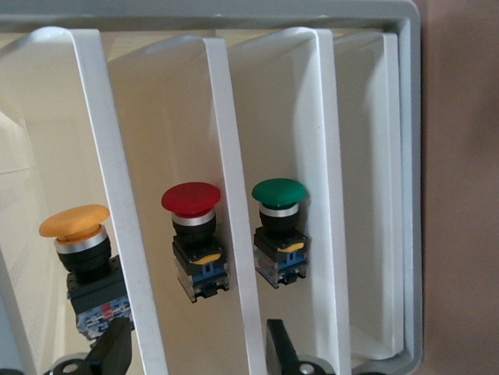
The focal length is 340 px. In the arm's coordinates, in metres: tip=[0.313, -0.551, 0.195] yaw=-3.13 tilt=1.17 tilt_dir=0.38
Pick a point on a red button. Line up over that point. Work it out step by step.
Red button: at (191, 202)
Where the gripper would land: (462, 250)
Gap right in the image ≈ -0.072 m
Gap up in the image ≈ 0.043 m
Image right, in the arm's axes = (cos(yaw), sin(yaw)) = (cos(-3.13), sin(-3.13)) = (-1.000, -0.012)
Image up, in the arm's axes = (-sin(yaw), cos(yaw)) = (0.012, -1.000)
Move = gap right × image right + gap up × image up = -0.072 × (-1.000, -0.012) + 0.043 × (0.012, -1.000) = (0.073, -0.042) m
Goal = tip + move = (0.313, -0.551) + (0.073, -0.042) = (0.386, -0.593) m
Length of the move = √(0.073² + (-0.042)²) = 0.084 m
Lined up to begin with (within 0.02 m)? 0.084 ≥ 0.02, so no
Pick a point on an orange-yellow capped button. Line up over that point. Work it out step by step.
Orange-yellow capped button: at (76, 231)
Where the gripper would land: (462, 250)
Gap right in the image ≈ -0.066 m
Gap up in the image ≈ 0.042 m
Image right, in the arm's axes = (cos(yaw), sin(yaw)) = (cos(-3.13), sin(-3.13)) = (-1.000, -0.012)
Image up, in the arm's axes = (-sin(yaw), cos(yaw)) = (0.012, -1.000)
Move = gap right × image right + gap up × image up = -0.066 × (-1.000, -0.012) + 0.042 × (0.012, -1.000) = (0.067, -0.041) m
Goal = tip + move = (0.313, -0.551) + (0.067, -0.041) = (0.380, -0.592) m
Length of the move = √(0.067² + (-0.041)²) = 0.079 m
Lined up to begin with (within 0.02 m)? 0.079 ≥ 0.02, so no
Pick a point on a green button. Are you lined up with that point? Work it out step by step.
Green button: at (277, 195)
Where the gripper would land: (462, 250)
Gap right in the image ≈ -0.072 m
Gap up in the image ≈ 0.036 m
Image right, in the arm's axes = (cos(yaw), sin(yaw)) = (cos(-3.13), sin(-3.13)) = (-1.000, -0.012)
Image up, in the arm's axes = (-sin(yaw), cos(yaw)) = (0.012, -1.000)
Move = gap right × image right + gap up × image up = -0.072 × (-1.000, -0.012) + 0.036 × (0.012, -1.000) = (0.072, -0.035) m
Goal = tip + move = (0.313, -0.551) + (0.072, -0.035) = (0.385, -0.586) m
Length of the move = √(0.072² + (-0.035)²) = 0.080 m
Lined up (within 0.02 m)? 0.080 ≥ 0.02, so no
